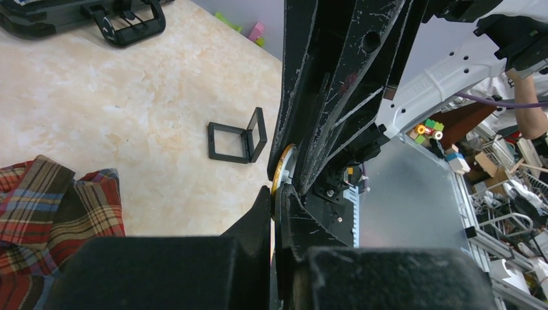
- distance, fingertips to the cloth at pixel column 59, row 211 (inches): 10
